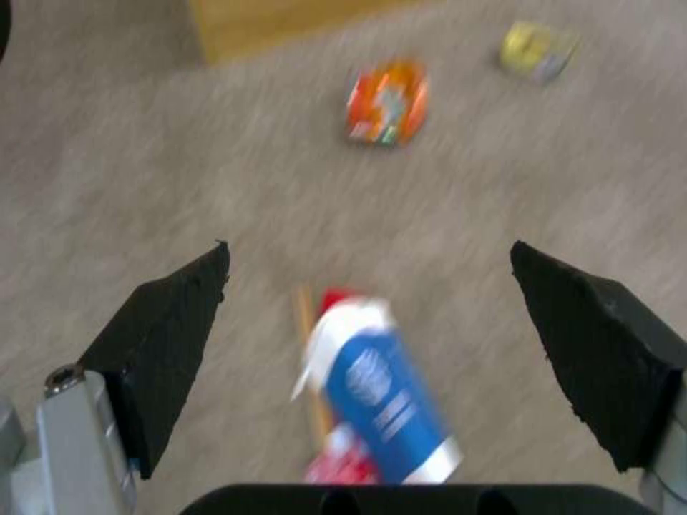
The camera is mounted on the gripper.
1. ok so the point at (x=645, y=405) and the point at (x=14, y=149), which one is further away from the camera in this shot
the point at (x=14, y=149)
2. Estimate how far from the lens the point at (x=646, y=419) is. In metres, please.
0.072 metres
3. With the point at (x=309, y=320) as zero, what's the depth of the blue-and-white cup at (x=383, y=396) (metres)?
-0.073 metres
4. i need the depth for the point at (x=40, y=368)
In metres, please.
0.320 metres
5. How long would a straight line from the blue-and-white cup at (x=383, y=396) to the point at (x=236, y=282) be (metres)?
0.176 metres
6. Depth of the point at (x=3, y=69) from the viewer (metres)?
0.490 metres
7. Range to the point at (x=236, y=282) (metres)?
0.348 metres
